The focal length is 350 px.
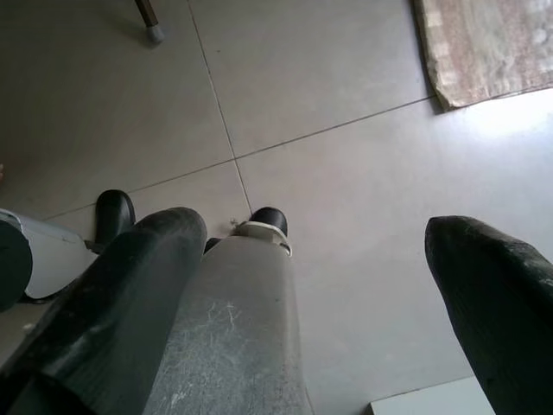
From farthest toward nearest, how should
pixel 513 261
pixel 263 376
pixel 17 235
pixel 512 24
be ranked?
pixel 512 24 → pixel 17 235 → pixel 263 376 → pixel 513 261

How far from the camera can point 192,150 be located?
629 mm

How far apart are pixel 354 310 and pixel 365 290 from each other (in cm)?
4.3

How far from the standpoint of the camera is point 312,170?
619mm

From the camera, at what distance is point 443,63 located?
0.594 metres

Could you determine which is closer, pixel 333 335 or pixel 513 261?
pixel 513 261

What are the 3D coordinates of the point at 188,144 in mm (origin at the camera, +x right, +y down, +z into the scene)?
(-160, -106, 629)

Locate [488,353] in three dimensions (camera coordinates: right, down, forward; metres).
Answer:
(0.046, 0.032, 0.074)

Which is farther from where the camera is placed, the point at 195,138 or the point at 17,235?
the point at 195,138

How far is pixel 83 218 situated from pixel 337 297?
0.492m

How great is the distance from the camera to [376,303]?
2.066 feet

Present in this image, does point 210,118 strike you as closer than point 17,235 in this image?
No

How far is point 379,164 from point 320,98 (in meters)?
0.158

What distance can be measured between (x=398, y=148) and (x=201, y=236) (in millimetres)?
570

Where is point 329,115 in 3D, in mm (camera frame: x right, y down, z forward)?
(92, -155, 613)

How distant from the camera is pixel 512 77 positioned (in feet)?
1.952

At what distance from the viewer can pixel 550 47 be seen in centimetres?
59.0

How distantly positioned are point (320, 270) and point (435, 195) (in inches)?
9.57

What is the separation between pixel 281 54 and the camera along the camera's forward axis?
0.610 m

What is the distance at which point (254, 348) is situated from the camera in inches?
4.65

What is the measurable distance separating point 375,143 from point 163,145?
38.0 cm

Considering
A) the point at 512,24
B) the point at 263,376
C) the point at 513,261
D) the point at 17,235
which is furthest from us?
the point at 512,24

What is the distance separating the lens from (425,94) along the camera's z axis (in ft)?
1.991
